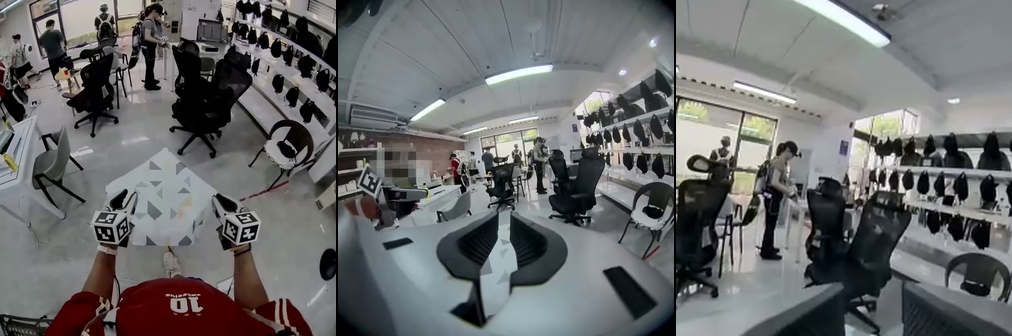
[request] Can you tell if the point at <836, 107> is more than 2 m away from the camera? Yes or no?
[reply] yes
[request] The point at <921, 81> or the point at <889, 282>: which one is nearer the camera?
[reply] The point at <889, 282> sits closer.
[request] What's the length of the vector from the point at <889, 282> to the point at <836, 107> (meters)?
[reply] Approximately 3.50 m.
[request] please estimate depth for the point at <937, 267>
[meters]
[reply] Roughly 2.24 m.
[request] From the camera's point of view, is the point at <692, 149> more than 2.4 m away? Yes or no?
[reply] yes
[request] Estimate the distance from the camera to the point at <757, 282>. [meters]
[reply] That's 1.76 m.
[request] Please verify whether the lens is less than 3 m from the point at <822, 215>. Yes or no?
[reply] yes
